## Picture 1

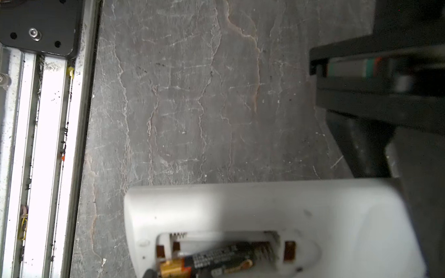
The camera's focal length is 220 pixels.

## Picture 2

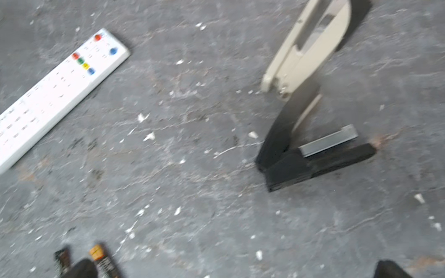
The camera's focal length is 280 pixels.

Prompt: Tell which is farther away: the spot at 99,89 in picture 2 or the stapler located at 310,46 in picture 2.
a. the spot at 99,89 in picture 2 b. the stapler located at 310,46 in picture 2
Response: a

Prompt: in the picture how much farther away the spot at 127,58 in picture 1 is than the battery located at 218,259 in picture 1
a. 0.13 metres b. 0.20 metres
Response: a

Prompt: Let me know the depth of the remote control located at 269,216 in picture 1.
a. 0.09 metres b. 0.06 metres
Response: a

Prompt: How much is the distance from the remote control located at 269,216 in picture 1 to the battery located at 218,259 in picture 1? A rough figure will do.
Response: 0.03 metres

